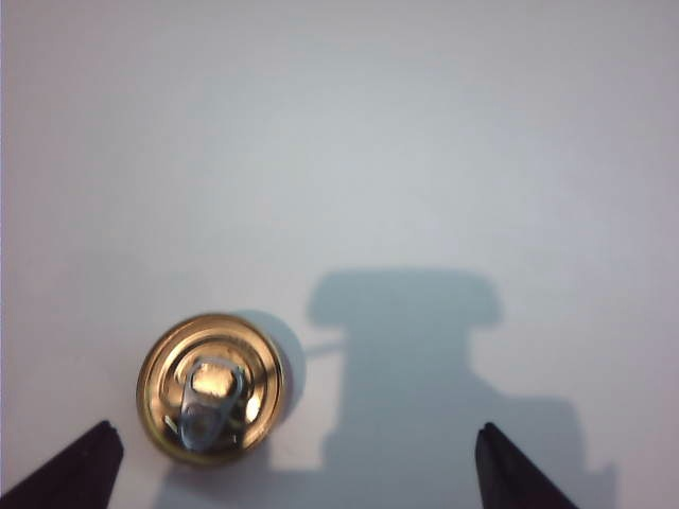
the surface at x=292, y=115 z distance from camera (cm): 25
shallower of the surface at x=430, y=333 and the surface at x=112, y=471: surface at x=112, y=471
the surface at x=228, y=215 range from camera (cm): 24
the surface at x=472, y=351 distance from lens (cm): 22
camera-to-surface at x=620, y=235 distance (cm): 23
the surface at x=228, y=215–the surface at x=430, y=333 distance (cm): 11
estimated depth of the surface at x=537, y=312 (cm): 22
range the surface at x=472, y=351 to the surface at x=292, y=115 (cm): 15
